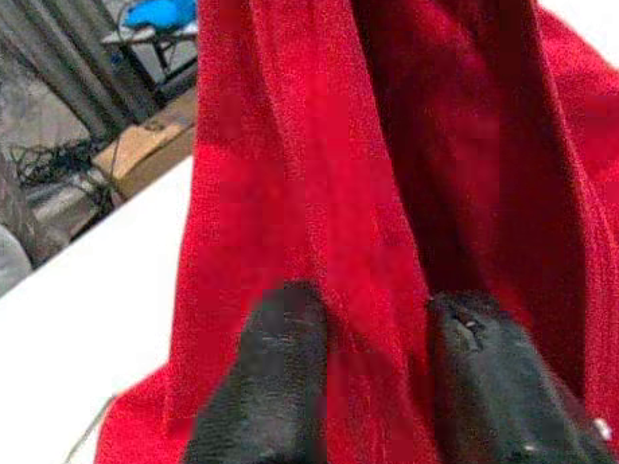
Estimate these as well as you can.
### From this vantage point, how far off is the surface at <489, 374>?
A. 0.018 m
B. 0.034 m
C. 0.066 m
C.

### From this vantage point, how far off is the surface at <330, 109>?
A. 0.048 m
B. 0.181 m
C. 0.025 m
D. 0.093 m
D.

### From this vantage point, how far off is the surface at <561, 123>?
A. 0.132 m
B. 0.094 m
B.

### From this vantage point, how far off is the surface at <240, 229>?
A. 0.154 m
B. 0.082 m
A.

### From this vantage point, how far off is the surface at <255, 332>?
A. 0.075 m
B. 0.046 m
A.

